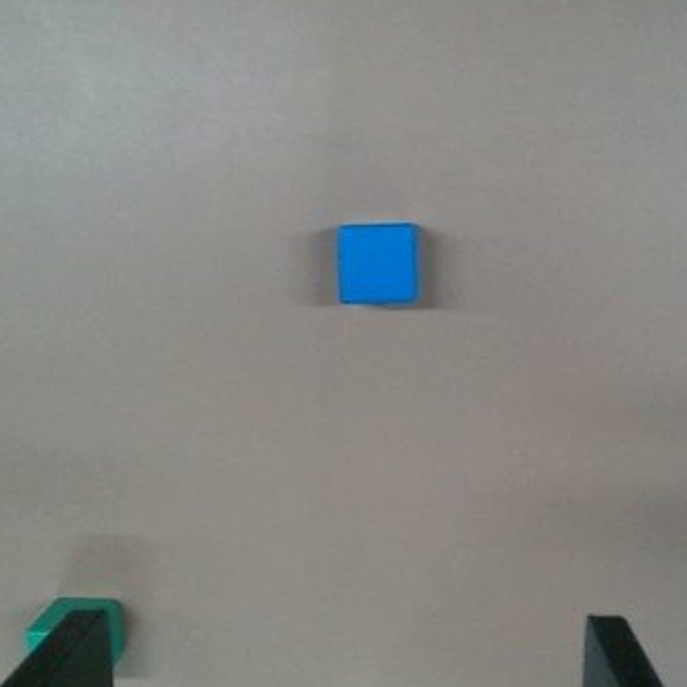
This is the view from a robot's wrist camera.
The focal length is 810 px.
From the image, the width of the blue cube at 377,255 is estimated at 5 cm.
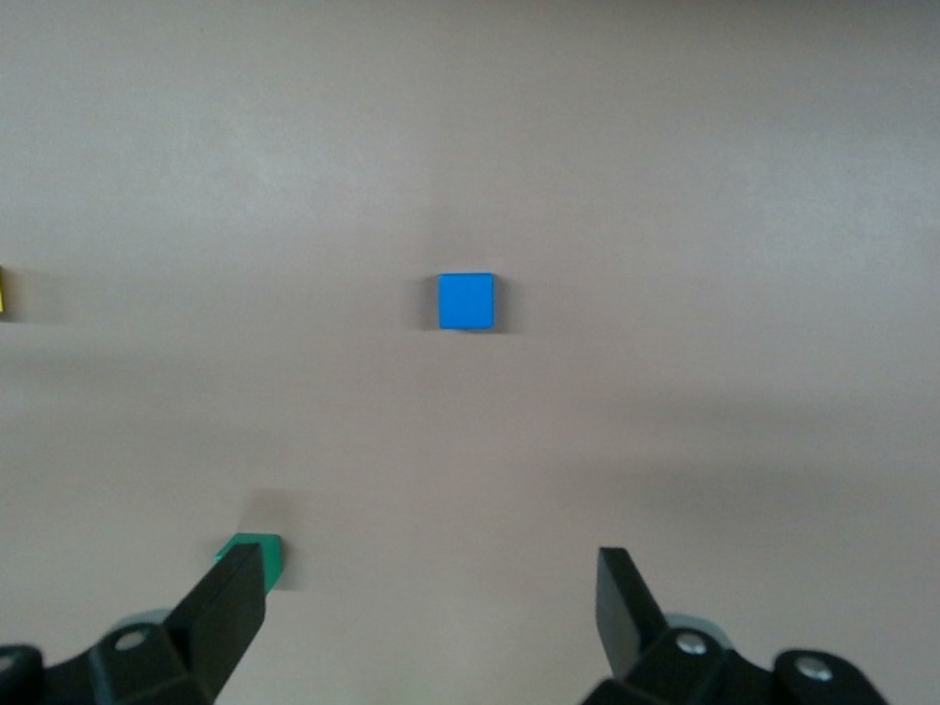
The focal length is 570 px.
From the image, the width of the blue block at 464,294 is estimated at 5 cm.
